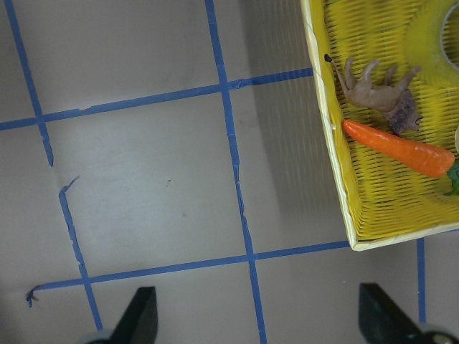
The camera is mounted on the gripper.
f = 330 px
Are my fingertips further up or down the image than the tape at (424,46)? The fingertips are further down in the image.
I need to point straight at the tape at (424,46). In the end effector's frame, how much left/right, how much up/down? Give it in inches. It's 7.7 inches right and 6.8 inches up.
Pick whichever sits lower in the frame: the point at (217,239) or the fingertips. In the frame, the fingertips appear lower than the point at (217,239).
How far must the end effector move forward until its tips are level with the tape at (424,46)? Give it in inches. Around 8.7 inches forward.
